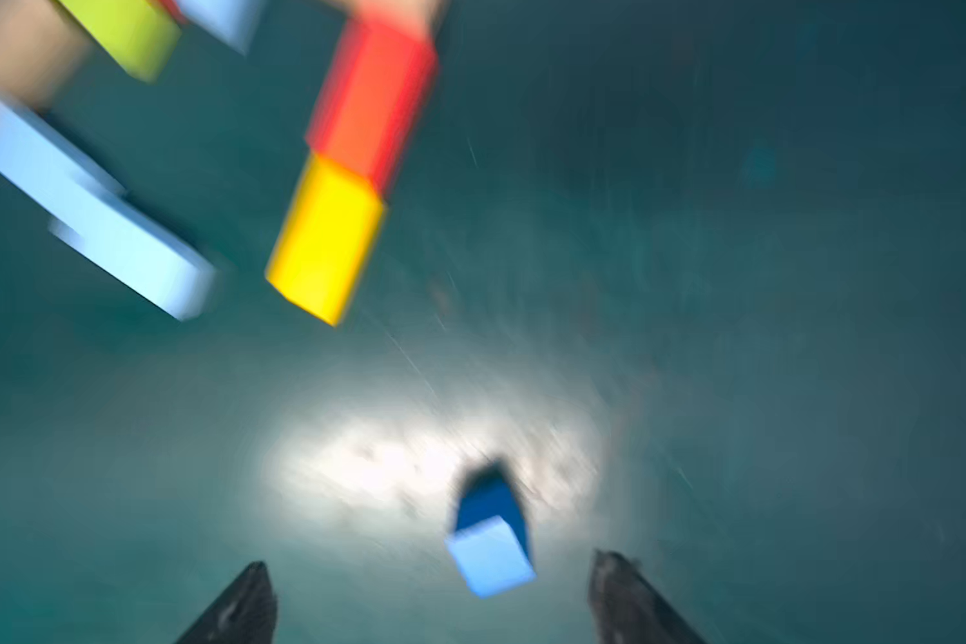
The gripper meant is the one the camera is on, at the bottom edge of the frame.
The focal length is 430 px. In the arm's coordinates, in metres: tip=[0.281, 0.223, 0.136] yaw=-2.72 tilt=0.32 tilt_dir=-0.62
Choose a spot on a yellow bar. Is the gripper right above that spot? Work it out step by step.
Yellow bar: at (328, 236)
Spot straight below the gripper: (473, 419)
Error right in the picture ≈ -0.064 m
Error up in the picture ≈ 0.081 m
Picture right, in the arm's axes = (cos(yaw), sin(yaw)) = (cos(-2.72), sin(-2.72)) = (-0.912, -0.409)
Picture up, in the arm's axes = (-sin(yaw), cos(yaw)) = (0.409, -0.912)
Move = error right × picture right + error up × picture up = -0.064 × (-0.912, -0.409) + 0.081 × (0.409, -0.912) = (0.091, -0.048) m
New position = tip + move = (0.281, 0.223) + (0.091, -0.048) = (0.372, 0.175) m
Length of the move = √(0.091² + (-0.048)²) = 0.103 m
Lined up (within 0.02 m)? 0.103 ≥ 0.02, so no
